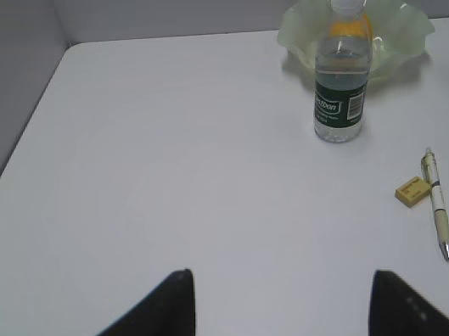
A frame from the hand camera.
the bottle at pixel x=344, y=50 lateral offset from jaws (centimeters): right by 7.0
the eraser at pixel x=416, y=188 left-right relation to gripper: right
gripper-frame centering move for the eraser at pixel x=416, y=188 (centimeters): right by 14.7, then down by 8.4
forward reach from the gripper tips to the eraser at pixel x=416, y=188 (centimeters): 31.0
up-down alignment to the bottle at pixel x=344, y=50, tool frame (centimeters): up by 5.1
